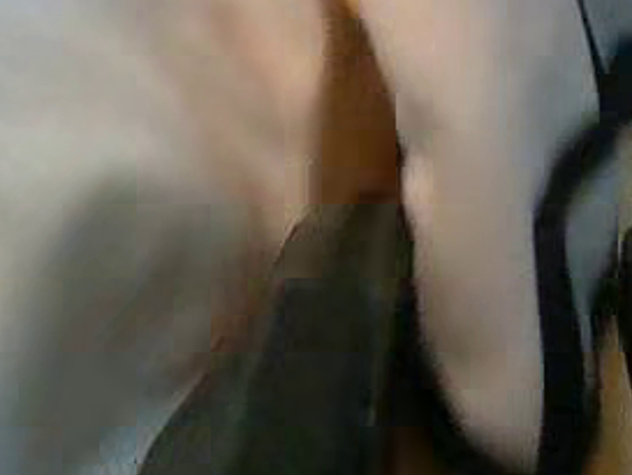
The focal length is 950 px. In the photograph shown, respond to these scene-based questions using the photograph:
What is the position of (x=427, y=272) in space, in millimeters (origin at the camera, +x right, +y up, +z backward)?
(10, -3, -87)

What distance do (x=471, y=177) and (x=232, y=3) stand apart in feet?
0.107

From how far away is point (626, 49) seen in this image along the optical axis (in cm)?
9.6

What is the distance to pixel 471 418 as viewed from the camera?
88 mm

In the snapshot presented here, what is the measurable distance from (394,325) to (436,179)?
2.7cm

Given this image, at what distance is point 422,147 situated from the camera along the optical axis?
0.104 metres

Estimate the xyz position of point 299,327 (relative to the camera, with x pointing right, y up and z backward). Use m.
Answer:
(-0.001, -0.007, -0.073)

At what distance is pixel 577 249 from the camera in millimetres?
89

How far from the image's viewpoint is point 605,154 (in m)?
0.095

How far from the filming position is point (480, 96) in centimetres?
8.9

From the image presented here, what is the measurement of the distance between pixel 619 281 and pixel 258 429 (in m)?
0.043

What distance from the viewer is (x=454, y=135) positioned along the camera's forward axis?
10.1cm

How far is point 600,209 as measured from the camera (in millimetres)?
93

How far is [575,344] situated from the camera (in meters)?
0.088

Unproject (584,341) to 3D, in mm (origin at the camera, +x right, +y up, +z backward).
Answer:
(26, -10, -89)

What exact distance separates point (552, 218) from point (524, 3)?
0.020 m
